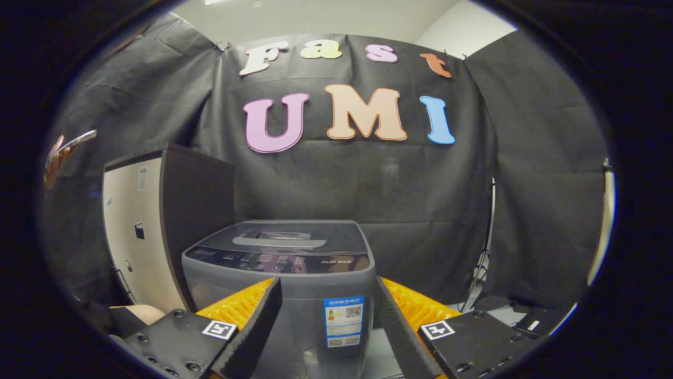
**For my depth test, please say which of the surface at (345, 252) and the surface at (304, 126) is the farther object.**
the surface at (304, 126)

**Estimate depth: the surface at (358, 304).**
254 millimeters

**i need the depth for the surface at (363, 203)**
758 millimeters

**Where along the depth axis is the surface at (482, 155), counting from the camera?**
784 millimeters

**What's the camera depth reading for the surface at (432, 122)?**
772 millimeters

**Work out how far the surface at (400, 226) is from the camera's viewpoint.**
757 millimeters

